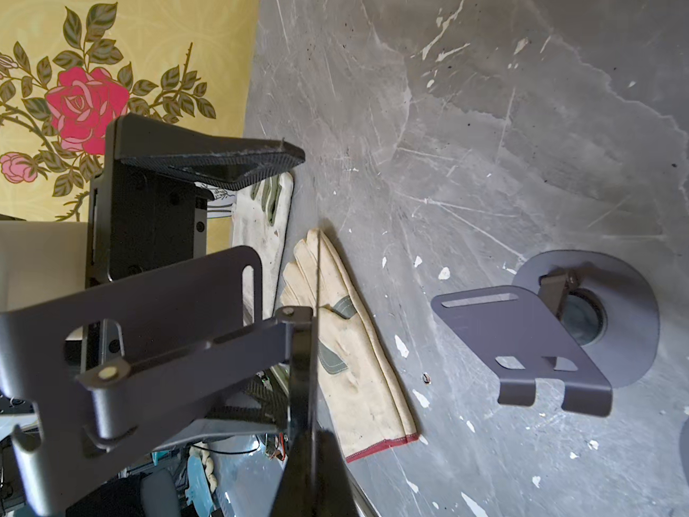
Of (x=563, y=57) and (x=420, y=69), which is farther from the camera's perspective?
(x=420, y=69)

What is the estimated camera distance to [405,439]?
36.7 centimetres

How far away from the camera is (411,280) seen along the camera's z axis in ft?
1.159

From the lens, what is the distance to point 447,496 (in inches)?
13.58

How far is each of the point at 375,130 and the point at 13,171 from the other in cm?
57.0

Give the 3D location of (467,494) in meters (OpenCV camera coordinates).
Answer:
(0.105, 0.192, 0.329)

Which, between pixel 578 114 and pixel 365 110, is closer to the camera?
pixel 578 114

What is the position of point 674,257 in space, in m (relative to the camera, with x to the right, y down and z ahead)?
(0.181, -0.001, 0.218)

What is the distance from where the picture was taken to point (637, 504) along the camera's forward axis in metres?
0.242

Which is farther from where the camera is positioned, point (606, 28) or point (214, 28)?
point (214, 28)

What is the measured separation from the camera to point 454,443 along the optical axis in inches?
13.15

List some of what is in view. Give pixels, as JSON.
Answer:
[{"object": "grey phone stand", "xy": [173, 297]}]

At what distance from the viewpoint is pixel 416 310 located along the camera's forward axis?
1.156 feet

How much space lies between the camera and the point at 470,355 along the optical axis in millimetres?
316

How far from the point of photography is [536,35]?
25.8 cm

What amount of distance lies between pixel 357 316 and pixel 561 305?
8.12 inches

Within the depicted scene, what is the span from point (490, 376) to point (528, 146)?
0.168 meters

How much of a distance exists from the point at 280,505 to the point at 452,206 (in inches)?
11.02
